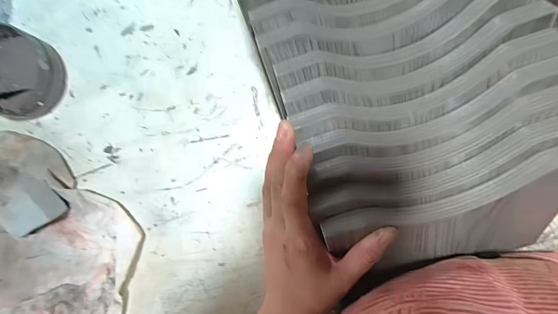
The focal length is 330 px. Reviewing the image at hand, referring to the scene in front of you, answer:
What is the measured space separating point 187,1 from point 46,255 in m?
0.323

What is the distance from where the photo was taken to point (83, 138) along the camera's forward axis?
0.373m

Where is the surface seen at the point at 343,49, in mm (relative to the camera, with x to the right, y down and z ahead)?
(48, -80, 248)

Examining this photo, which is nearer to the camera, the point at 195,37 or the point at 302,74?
the point at 302,74

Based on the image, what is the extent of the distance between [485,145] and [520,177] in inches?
1.24

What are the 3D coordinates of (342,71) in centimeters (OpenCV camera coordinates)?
(4.7, -6.2, 24.3)

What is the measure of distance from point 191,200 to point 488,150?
0.929 ft

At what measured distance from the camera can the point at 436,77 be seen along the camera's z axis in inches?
9.71

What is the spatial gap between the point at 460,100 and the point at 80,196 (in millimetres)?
365

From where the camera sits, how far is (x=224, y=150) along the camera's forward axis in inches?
14.22

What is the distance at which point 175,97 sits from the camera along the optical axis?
36.7 cm

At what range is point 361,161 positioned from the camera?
0.793ft

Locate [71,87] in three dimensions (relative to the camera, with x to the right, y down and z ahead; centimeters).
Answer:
(-23.3, -7.8, 37.6)

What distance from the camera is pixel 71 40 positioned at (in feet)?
1.226

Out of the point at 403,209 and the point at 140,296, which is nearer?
the point at 403,209

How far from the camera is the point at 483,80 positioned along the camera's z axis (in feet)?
0.772

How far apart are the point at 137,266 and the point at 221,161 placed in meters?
0.150

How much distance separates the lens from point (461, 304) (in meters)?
0.176

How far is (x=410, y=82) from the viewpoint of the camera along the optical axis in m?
0.249

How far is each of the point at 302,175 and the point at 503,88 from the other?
0.506ft

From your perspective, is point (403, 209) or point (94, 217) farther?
point (94, 217)
